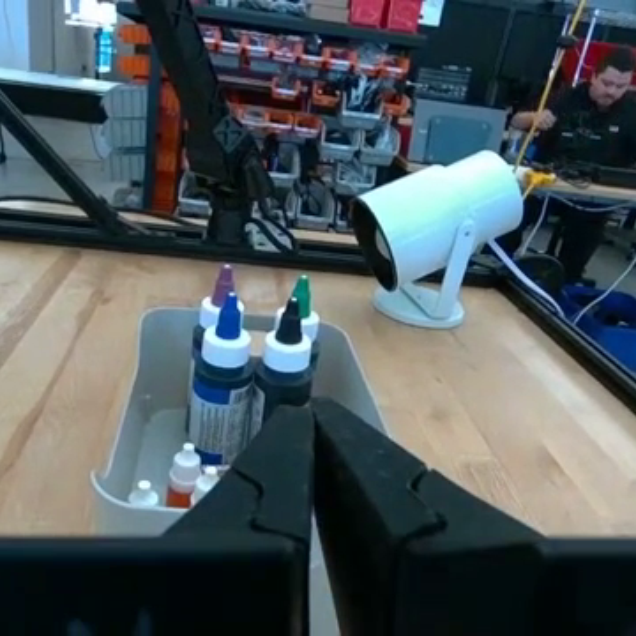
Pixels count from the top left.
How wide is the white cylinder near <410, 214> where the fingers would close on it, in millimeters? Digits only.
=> 82
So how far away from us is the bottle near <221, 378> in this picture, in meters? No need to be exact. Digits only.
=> 0.33
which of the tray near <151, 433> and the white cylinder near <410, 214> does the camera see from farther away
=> white cylinder
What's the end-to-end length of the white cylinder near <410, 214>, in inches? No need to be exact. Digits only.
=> 7
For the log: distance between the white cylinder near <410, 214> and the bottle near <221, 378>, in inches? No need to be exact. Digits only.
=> 13
